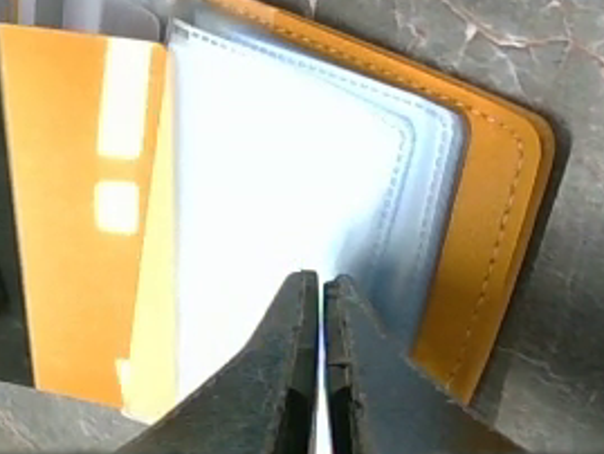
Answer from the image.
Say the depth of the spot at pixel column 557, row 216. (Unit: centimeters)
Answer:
About 12.6cm.
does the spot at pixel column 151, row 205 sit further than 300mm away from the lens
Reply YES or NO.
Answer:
NO.
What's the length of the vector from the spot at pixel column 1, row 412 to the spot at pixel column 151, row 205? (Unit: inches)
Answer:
About 6.0in.
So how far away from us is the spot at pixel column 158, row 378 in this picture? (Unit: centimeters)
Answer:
About 19.4cm.
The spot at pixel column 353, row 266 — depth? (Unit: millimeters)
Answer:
About 150mm.
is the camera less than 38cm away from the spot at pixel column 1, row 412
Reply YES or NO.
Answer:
YES.
